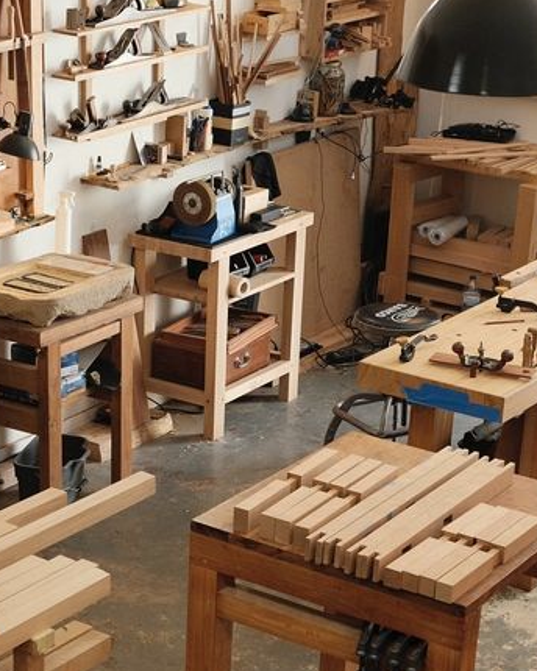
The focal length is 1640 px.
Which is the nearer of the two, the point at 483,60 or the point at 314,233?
the point at 483,60

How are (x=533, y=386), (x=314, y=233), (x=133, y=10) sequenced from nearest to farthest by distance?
(x=533, y=386), (x=133, y=10), (x=314, y=233)

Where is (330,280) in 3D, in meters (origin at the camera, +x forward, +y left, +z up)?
(9.14, -0.34, 0.30)

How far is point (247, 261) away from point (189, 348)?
52 centimetres

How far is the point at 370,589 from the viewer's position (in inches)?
177

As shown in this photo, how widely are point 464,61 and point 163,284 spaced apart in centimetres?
327

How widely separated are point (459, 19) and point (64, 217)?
115 inches

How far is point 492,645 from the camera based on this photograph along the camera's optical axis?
605 centimetres

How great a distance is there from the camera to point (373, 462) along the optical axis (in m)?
5.16

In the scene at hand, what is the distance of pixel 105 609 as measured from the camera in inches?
241

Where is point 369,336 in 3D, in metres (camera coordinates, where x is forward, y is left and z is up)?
(7.81, -0.47, -0.01)

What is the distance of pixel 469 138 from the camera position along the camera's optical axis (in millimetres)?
9329

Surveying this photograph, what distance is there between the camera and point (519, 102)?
9.29 m

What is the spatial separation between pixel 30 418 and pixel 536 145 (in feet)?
12.3

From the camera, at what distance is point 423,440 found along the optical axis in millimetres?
6180

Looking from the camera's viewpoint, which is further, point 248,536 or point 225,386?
point 225,386

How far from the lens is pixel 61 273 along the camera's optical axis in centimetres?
693

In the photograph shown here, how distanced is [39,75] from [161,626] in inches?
96.8

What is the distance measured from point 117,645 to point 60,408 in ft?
3.87

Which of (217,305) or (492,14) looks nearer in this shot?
(492,14)

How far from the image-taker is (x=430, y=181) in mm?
9645

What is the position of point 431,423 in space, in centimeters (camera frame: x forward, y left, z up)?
(614, -61, -33)

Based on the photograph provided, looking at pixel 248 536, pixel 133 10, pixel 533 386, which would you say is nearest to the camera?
pixel 248 536
